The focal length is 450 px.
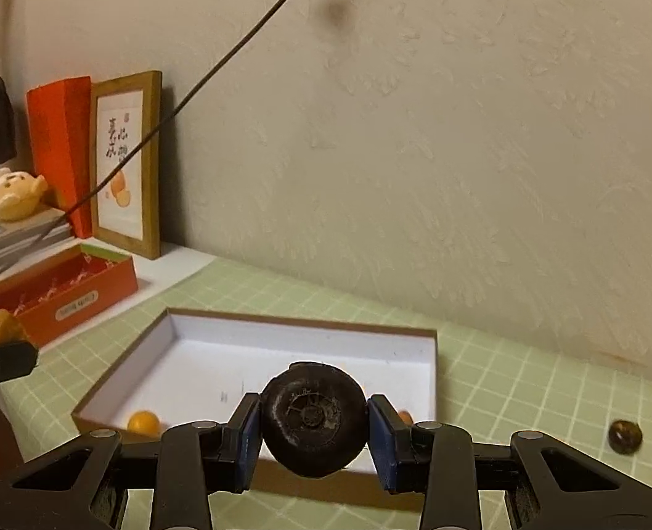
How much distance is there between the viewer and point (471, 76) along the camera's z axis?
1.609 ft

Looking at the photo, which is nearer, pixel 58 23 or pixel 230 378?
pixel 230 378

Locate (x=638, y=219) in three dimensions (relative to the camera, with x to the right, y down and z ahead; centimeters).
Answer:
(35.0, -5.7, 43.1)

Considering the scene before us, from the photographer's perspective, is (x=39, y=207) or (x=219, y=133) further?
(x=39, y=207)

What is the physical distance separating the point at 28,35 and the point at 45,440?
1259 mm

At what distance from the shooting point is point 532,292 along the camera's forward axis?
1.765ft

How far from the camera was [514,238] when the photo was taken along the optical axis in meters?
0.531

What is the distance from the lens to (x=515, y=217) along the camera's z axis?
1.709 ft

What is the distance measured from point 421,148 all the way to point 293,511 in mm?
437

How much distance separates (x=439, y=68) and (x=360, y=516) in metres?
0.483

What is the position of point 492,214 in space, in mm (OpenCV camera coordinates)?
(203, -63, 537)

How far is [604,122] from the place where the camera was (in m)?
0.420

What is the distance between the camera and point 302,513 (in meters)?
0.334

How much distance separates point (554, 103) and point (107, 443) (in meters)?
0.519

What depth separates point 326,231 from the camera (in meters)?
0.691

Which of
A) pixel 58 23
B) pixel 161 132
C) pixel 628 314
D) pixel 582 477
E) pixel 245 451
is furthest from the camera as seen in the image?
pixel 58 23

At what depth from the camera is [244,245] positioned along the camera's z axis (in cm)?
80.2

